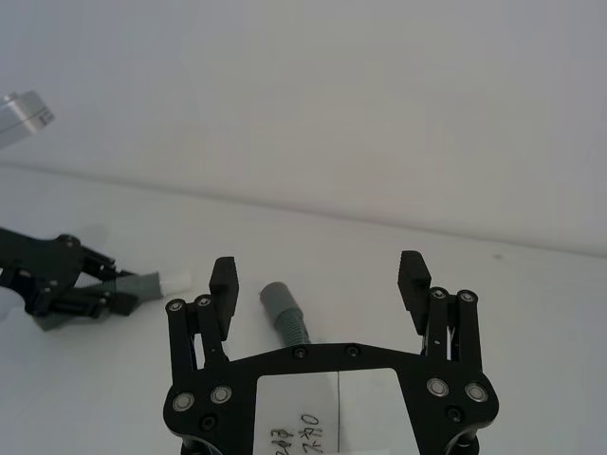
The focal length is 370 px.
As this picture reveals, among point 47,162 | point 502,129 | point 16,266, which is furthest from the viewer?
point 47,162

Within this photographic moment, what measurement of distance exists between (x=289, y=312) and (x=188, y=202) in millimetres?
248

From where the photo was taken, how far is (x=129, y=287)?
0.33 m

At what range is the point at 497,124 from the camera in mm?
370

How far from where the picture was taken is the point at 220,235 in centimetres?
42.4

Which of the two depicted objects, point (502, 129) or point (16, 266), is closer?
point (16, 266)

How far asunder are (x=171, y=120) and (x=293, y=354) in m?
0.40

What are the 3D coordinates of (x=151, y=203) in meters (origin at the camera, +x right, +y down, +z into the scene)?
(-0.196, -0.031, 0.473)

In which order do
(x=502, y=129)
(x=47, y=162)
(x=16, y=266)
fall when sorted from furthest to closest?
1. (x=47, y=162)
2. (x=502, y=129)
3. (x=16, y=266)

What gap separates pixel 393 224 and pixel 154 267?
0.28 metres

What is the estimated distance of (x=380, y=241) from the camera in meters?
0.43

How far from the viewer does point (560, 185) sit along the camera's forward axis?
0.39 metres

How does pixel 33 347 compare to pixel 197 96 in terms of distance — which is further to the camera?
pixel 197 96

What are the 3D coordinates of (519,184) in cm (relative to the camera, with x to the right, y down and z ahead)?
(23.1, -4.6, 39.9)

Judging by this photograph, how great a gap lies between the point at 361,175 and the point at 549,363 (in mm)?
255

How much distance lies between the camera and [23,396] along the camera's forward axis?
259 millimetres

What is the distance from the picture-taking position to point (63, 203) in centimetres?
46.7

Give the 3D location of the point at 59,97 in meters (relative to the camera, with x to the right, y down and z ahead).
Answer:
(-0.307, -0.163, 0.460)

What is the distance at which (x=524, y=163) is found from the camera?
1.264 ft

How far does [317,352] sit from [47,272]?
25.9 centimetres

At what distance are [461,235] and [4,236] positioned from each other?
1.469 feet

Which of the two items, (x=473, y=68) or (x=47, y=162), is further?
(x=47, y=162)

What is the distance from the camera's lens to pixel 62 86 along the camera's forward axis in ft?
1.48
